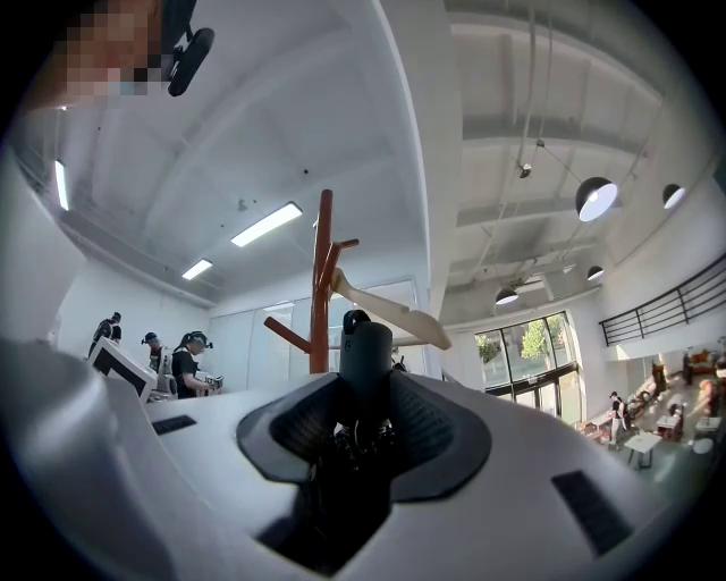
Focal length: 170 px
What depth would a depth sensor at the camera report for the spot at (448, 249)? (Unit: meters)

1.39

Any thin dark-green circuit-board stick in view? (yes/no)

no

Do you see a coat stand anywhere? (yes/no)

yes

